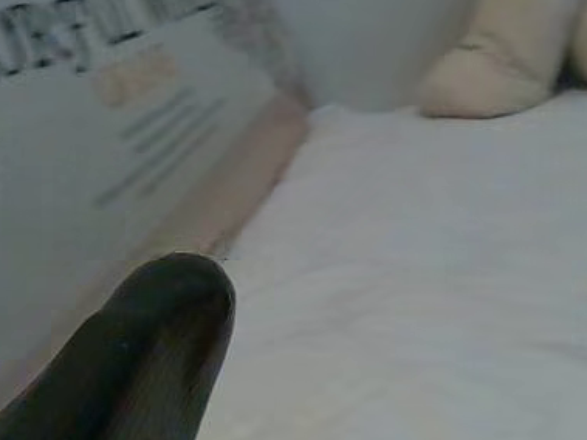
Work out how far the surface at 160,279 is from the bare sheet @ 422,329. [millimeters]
About 474 mm apart.
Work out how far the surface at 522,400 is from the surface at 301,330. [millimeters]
About 218 mm apart.
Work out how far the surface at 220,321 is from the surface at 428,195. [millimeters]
About 751 mm apart.
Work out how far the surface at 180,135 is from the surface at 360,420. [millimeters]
About 498 mm apart.
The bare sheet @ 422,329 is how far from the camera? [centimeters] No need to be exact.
That's 54 cm.
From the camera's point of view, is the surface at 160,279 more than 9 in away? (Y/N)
N.
